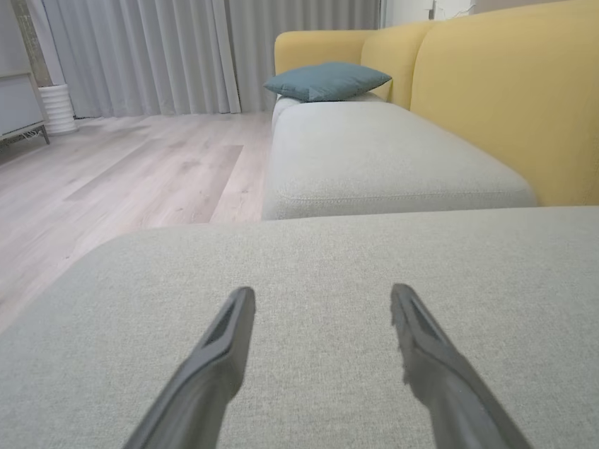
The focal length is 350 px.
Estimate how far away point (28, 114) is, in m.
2.29
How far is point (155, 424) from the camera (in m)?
0.06
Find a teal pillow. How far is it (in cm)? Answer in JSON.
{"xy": [335, 80], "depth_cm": 160.1}
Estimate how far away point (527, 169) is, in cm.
77.8
